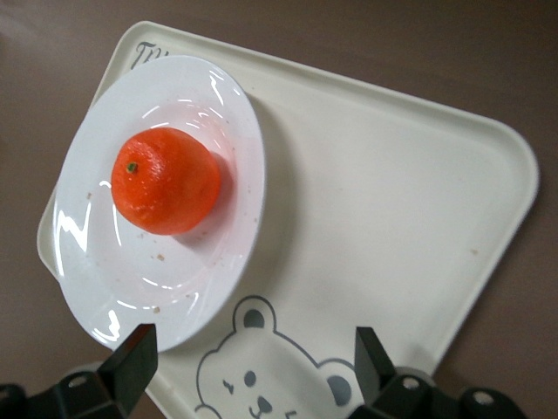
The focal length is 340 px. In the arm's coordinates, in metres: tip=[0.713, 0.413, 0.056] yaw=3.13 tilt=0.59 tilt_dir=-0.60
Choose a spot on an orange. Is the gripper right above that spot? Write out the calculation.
Orange: pixel (166, 179)
Going straight down, the gripper lands at: (303, 321)
Error right in the picture ≈ -0.070 m
Error up in the picture ≈ 0.089 m
Picture right, in the arm's axes = (cos(yaw), sin(yaw)) = (cos(3.13), sin(3.13)) = (-1.000, 0.012)
Picture up, in the arm's axes = (-sin(yaw), cos(yaw)) = (-0.012, -1.000)
Move = error right × picture right + error up × picture up = -0.070 × (-1.000, 0.012) + 0.089 × (-0.012, -1.000) = (0.069, -0.090) m
Goal = tip + move = (0.713, 0.413) + (0.069, -0.090) = (0.782, 0.323) m
Distance to move = √(0.069² + (-0.090)²) = 0.113 m
Lined up (within 0.02 m)? 0.113 ≥ 0.02, so no
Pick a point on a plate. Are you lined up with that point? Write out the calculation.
Plate: pixel (125, 277)
Going straight down, the gripper lands at: (303, 321)
Error right in the picture ≈ -0.162 m
Error up in the picture ≈ 0.029 m
Picture right, in the arm's axes = (cos(yaw), sin(yaw)) = (cos(3.13), sin(3.13)) = (-1.000, 0.012)
Picture up, in the arm's axes = (-sin(yaw), cos(yaw)) = (-0.012, -1.000)
Move = error right × picture right + error up × picture up = -0.162 × (-1.000, 0.012) + 0.029 × (-0.012, -1.000) = (0.162, -0.031) m
Goal = tip + move = (0.713, 0.413) + (0.162, -0.031) = (0.875, 0.382) m
Distance to move = √(0.162² + (-0.031)²) = 0.165 m
Lined up (within 0.02 m)? 0.165 ≥ 0.02, so no
